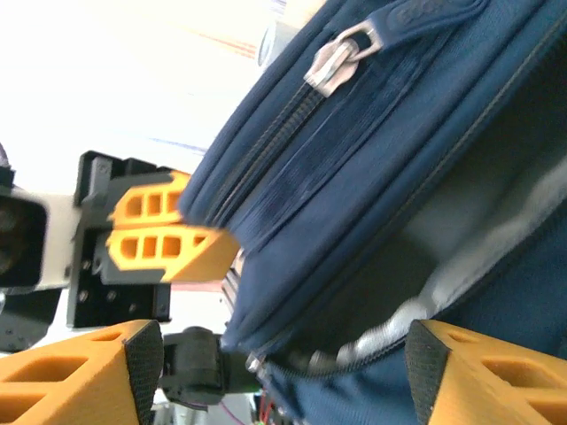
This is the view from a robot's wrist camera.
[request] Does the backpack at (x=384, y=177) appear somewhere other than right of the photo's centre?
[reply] No
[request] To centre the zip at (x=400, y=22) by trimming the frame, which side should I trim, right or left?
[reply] Left
